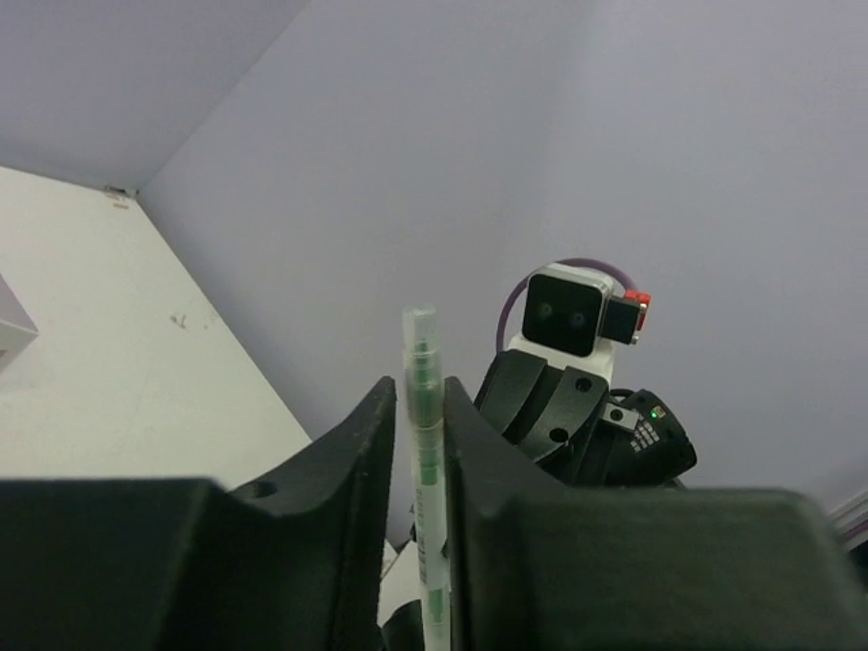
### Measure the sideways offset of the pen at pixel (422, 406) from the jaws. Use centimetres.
right by 0.3

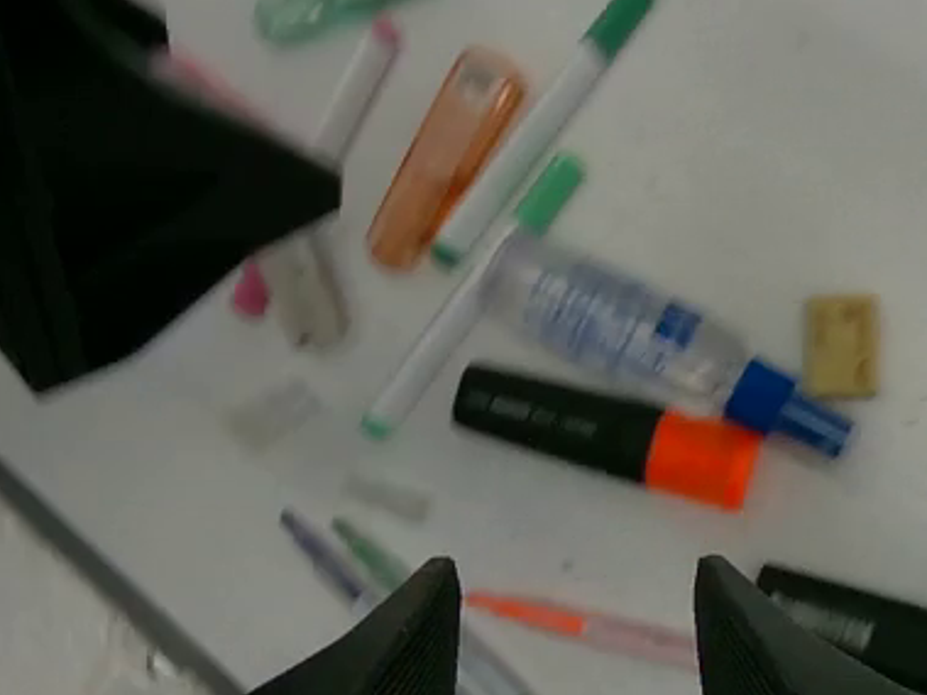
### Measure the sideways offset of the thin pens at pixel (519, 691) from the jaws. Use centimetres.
left by 2.2

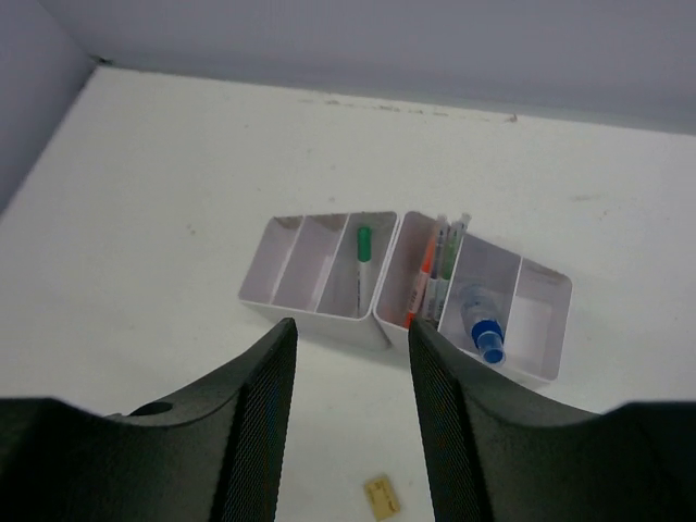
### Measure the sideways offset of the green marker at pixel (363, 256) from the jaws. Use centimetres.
right by 0.7

